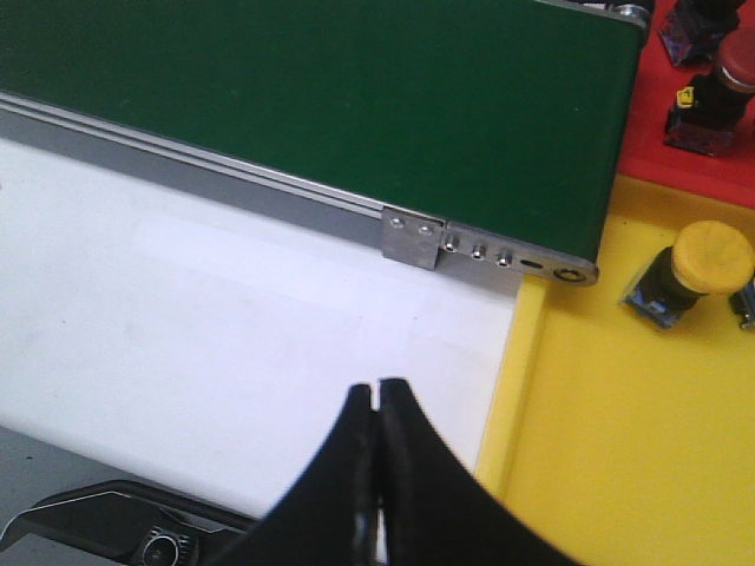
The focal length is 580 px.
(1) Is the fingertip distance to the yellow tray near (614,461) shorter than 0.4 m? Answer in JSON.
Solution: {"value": true}
